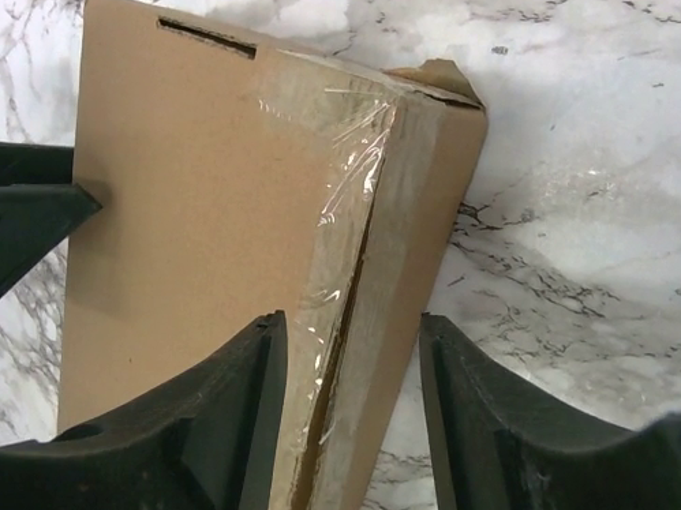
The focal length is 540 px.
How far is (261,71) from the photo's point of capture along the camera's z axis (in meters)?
0.18

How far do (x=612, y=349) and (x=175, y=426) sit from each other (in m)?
0.16

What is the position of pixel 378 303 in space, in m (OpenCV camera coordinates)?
(0.013, 0.017, 0.184)

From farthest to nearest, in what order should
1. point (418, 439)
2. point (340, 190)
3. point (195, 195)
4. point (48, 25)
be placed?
point (48, 25)
point (418, 439)
point (195, 195)
point (340, 190)

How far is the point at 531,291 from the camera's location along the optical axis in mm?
195

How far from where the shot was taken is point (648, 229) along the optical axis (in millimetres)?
167

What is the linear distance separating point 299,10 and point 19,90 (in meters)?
0.32

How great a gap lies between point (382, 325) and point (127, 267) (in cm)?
12.8

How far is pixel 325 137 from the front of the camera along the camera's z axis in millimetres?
166

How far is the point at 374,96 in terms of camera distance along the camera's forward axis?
0.15 metres

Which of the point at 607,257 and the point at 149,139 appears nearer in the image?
the point at 607,257

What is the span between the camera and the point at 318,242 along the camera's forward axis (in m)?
0.17

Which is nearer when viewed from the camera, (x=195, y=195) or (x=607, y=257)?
(x=607, y=257)

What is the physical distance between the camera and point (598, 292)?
0.588ft

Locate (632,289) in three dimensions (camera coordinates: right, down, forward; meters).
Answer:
(0.098, 0.012, 0.172)

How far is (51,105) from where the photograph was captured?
419 millimetres

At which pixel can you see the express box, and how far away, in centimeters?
[178,198], 21.9 centimeters

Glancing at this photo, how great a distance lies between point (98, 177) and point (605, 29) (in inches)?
8.74
